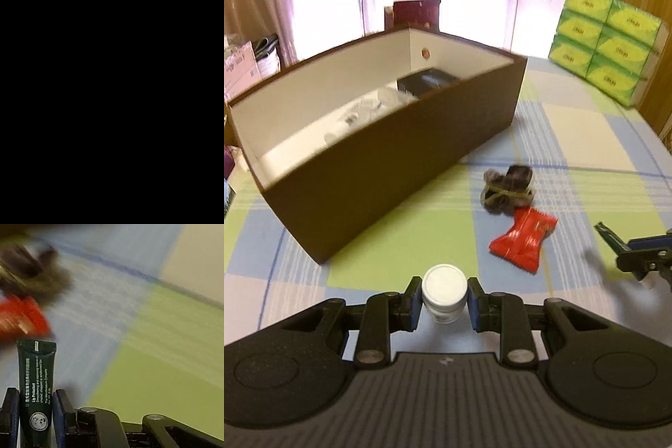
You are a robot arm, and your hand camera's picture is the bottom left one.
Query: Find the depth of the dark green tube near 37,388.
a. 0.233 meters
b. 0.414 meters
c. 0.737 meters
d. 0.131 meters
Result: d
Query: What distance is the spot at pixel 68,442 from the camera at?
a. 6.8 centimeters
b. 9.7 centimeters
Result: b
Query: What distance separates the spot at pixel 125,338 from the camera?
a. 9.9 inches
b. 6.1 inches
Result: a
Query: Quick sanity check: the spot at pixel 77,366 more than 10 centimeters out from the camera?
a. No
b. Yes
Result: b
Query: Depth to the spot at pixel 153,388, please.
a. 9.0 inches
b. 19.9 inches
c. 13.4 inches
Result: a
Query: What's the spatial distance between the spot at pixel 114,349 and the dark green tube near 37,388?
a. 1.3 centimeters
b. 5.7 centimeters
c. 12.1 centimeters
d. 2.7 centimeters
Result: c
